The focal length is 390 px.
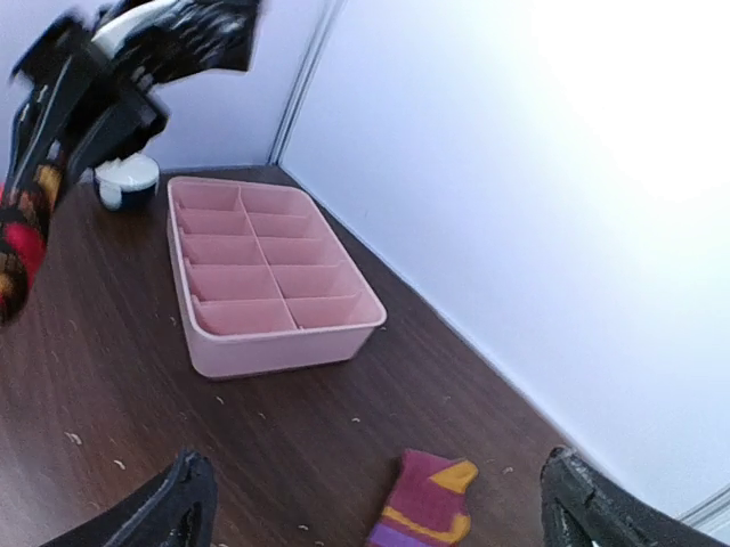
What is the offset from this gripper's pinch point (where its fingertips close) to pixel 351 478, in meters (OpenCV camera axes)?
(-0.022, 0.166, 0.279)

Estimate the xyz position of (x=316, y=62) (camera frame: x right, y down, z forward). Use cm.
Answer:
(-12.4, -47.7, 79.2)

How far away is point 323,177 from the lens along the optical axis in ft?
2.76

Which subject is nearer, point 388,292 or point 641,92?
point 641,92

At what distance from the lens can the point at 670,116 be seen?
0.41 metres

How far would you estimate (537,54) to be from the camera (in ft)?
1.68

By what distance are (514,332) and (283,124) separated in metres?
0.69

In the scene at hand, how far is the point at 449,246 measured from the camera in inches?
26.61

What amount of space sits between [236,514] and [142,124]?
326 mm

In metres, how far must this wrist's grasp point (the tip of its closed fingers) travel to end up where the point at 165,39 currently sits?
0.20

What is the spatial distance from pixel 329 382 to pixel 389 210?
15.30 inches

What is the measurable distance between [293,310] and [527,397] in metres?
0.42

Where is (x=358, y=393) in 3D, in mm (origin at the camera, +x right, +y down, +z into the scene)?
(-15, 154, 468)

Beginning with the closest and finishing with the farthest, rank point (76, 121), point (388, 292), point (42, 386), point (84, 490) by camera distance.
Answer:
point (76, 121)
point (84, 490)
point (42, 386)
point (388, 292)

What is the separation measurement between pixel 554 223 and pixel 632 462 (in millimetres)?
435

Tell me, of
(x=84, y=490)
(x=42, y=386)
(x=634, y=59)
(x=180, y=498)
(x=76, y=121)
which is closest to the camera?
(x=180, y=498)

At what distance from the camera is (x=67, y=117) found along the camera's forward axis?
0.14m

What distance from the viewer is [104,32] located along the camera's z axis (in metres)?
0.15

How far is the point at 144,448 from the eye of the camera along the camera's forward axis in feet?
0.97

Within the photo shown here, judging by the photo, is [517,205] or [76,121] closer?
[76,121]

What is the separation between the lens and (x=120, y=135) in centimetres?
17.7

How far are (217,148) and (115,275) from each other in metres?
0.46

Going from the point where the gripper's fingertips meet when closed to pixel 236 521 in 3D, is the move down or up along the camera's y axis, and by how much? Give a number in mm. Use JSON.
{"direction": "down", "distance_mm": 172}

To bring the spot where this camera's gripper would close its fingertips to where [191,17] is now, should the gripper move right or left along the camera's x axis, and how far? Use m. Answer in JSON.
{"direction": "left", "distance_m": 0.080}

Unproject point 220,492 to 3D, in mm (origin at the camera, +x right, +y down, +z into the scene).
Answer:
(-139, 206, 300)

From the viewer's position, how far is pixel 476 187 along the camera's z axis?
2.054 feet

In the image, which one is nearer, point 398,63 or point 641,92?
point 641,92
